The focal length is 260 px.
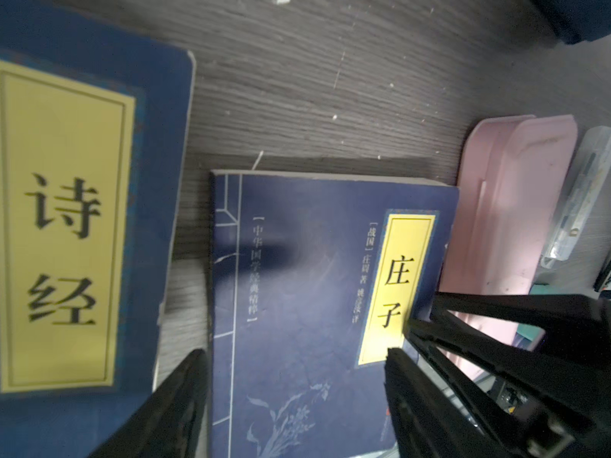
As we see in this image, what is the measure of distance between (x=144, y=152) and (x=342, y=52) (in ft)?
0.291

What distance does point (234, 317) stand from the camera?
0.106 meters

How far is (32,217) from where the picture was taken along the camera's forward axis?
0.203 feet

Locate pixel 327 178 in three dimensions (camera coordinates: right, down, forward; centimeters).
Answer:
(0.9, -2.0, 10.8)

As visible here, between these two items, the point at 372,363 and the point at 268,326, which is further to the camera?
the point at 372,363

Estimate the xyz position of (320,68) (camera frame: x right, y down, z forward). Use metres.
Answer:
(0.006, -0.063, 0.106)

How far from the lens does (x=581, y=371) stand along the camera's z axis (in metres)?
0.107

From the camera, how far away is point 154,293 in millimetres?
81

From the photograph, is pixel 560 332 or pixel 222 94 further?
pixel 560 332

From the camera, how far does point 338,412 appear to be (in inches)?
6.08

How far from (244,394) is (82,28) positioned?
13.7cm

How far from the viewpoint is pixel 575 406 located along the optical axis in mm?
105

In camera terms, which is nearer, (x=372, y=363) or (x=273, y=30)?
(x=273, y=30)

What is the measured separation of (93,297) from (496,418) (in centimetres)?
17.9

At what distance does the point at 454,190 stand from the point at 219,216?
0.115 metres

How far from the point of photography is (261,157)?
105mm

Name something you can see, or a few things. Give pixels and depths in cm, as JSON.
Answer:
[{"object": "school supplies", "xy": [581, 186], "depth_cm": 26.9}]

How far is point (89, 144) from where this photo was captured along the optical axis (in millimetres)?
63
